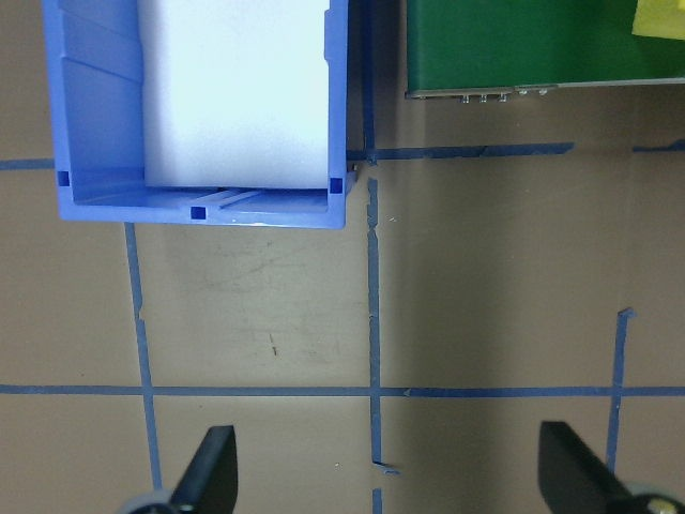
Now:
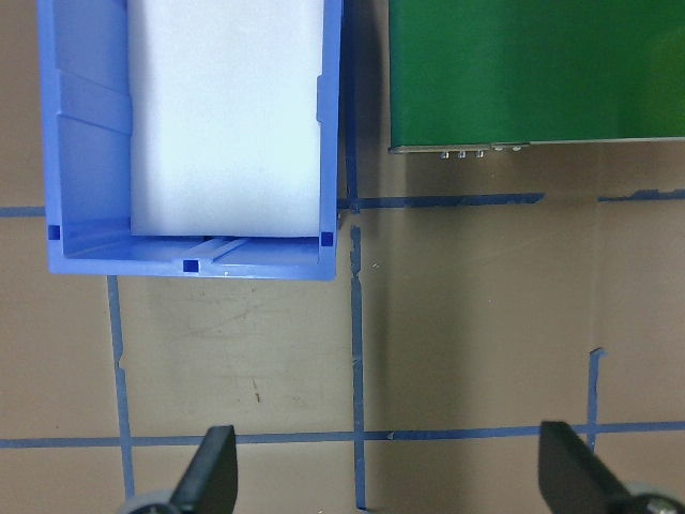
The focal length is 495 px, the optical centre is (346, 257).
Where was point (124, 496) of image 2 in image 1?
[148, 445]
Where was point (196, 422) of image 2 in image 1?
[214, 373]
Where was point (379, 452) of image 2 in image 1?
[396, 408]
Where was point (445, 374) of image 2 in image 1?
[464, 332]
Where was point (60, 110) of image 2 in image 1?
[64, 53]
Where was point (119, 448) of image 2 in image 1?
[141, 397]
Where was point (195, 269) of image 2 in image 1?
[202, 216]
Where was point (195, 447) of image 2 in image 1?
[213, 398]
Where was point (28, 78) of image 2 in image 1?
[42, 28]
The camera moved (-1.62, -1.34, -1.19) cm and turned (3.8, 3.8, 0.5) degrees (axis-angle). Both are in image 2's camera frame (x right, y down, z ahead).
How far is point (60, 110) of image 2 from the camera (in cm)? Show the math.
Match in image 1: (64, 53)
Lens distortion: small
Corrected for the turn = (64, 53) rotated by (-3.8, -3.8, -0.5) degrees = (25, 86)
Parallax in x = 25 - 60 = -35 px
Pixels from centre = 25 - 346 = -321 px
Depth = (focal length × move right - pixels from centre × move ahead) / parallax = (495 × (-1.62) - (-321) × (-1.19)) / (-35) = (-801.9 - 381.99) / (-35) = -1183.89 / (-35) = 33.8 cm
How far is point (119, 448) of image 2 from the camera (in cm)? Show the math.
Match in image 1: (141, 397)
Lens distortion: small
Corrected for the turn = (141, 397) rotated by (-3.8, -3.8, -0.5) degrees = (98, 440)
Parallax in x = 98 - 119 = -21 px
Pixels from centre = 98 - 346 = -248 px
Depth = (focal length × move right - pixels from centre × move ahead) / parallax = (495 × (-1.62) - (-248) × (-1.19)) / (-21) = (-801.9 - 295.12) / (-21) = -1097.02 / (-21) = 52.2 cm
